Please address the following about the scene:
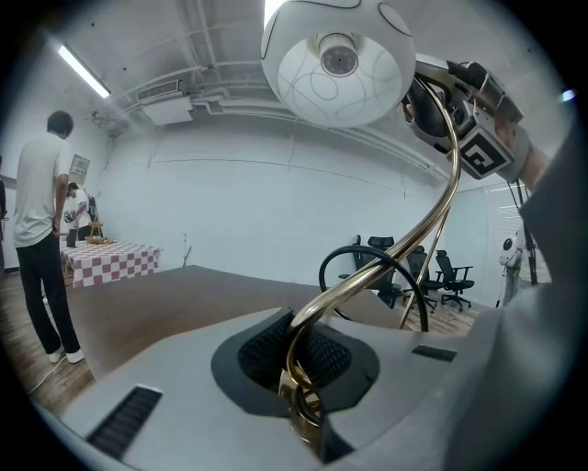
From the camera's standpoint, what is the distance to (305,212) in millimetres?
1991

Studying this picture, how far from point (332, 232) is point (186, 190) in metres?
2.325

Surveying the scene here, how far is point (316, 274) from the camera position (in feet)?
6.617

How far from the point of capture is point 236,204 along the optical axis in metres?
1.864

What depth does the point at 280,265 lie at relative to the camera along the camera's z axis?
195.0cm

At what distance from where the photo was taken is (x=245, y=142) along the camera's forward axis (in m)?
1.867

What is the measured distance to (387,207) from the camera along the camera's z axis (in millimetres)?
2190

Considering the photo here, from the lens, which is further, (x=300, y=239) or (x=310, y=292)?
(x=300, y=239)

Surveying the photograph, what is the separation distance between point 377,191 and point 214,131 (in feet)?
9.712

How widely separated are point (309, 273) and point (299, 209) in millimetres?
959

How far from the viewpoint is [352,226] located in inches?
82.31

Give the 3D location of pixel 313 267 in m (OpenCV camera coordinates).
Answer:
(0.313, 0.477, 2.011)

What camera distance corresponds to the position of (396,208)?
7.291ft

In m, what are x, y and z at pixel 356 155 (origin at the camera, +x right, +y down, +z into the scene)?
(1.126, -1.391, 2.111)

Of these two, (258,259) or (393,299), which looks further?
(258,259)

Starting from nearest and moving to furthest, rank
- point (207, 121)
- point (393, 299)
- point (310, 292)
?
point (310, 292) → point (393, 299) → point (207, 121)

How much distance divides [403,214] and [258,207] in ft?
8.703
